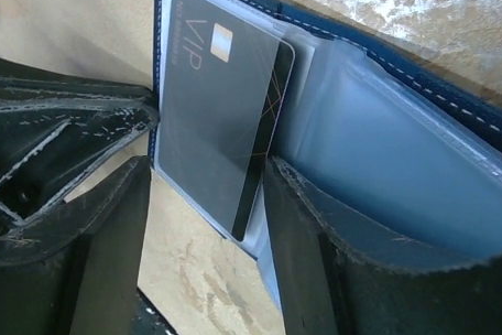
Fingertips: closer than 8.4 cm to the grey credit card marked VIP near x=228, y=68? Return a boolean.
true
